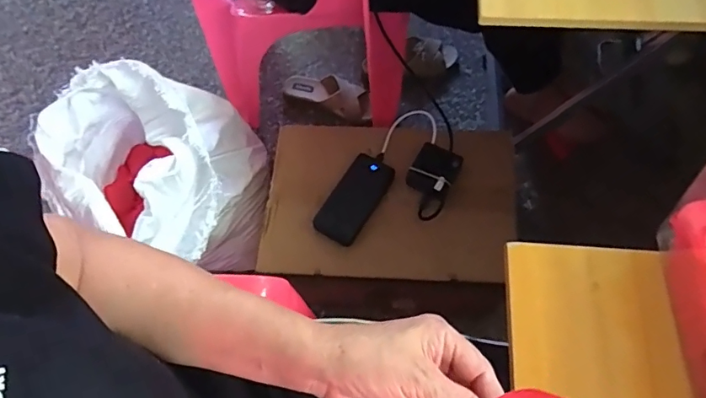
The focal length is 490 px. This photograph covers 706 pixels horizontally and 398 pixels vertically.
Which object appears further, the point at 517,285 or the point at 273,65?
the point at 273,65

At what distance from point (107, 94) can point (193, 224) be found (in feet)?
0.822

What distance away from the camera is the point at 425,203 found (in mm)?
814

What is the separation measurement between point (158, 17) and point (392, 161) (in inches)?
33.51

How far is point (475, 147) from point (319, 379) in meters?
0.610

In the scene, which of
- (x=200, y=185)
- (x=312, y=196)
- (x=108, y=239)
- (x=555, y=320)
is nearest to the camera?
(x=108, y=239)

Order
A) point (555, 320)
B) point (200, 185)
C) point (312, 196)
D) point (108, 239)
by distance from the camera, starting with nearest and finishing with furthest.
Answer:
point (108, 239) → point (555, 320) → point (200, 185) → point (312, 196)

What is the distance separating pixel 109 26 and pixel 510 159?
105.0 centimetres

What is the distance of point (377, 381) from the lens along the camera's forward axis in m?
0.295

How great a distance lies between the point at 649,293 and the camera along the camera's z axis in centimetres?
42.8

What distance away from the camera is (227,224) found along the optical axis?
0.870m

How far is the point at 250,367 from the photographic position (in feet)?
1.090

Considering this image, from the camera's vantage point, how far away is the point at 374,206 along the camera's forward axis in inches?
32.05

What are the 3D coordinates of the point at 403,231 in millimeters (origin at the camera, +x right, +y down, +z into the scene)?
(83, 54, 805)

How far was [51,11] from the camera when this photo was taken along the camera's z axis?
4.379ft

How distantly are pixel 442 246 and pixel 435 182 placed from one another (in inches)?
4.19

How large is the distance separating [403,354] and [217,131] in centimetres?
66.1

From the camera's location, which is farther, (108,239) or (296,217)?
(296,217)

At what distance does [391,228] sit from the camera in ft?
2.647

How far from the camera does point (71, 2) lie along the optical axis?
1349 millimetres

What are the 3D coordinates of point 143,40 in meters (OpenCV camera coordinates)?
(-0.536, -0.407, 1.249)

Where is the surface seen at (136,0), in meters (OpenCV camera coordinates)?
(-0.607, -0.555, 1.364)

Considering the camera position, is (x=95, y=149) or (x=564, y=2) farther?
(x=95, y=149)
